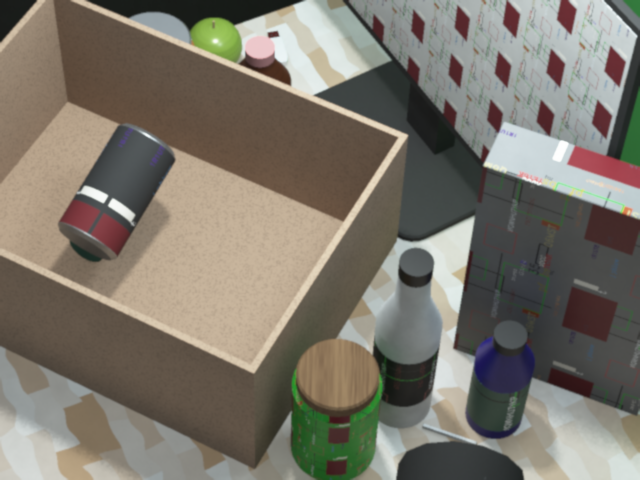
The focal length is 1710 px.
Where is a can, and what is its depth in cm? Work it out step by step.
Position in the image: (117, 191)
Edge pixels: (82, 248), (151, 134)
Size in the image = √((151 - 82)² + (248 - 134)²) = 133 px
Real size ≈ 13.0 cm
Distance from the camera = focal length × real size / size in the image = 1710 × 13.0 / 133 = 167.1 cm
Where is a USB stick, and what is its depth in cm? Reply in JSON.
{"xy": [279, 47], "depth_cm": 189.3}
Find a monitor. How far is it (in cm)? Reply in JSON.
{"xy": [488, 84], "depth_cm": 160.8}
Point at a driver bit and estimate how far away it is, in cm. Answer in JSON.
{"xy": [448, 434], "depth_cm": 161.6}
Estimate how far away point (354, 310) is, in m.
1.702
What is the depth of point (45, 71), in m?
1.770
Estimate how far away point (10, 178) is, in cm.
178.4
